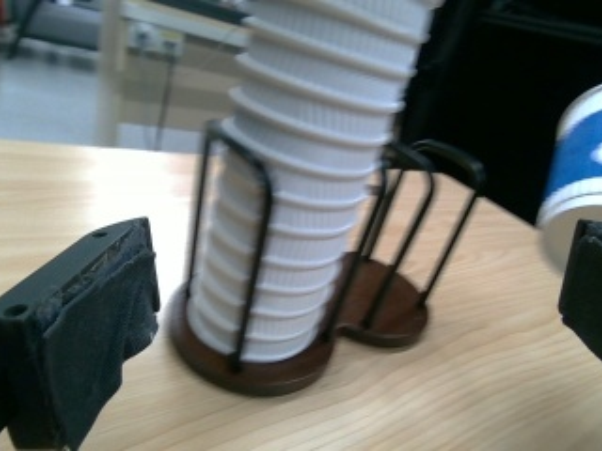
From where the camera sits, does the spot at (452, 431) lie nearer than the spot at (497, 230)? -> Yep.
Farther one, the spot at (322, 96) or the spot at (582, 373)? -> The spot at (582, 373).
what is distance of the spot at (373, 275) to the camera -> 34.4cm.
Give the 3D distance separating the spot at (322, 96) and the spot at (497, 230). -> 49.8cm.
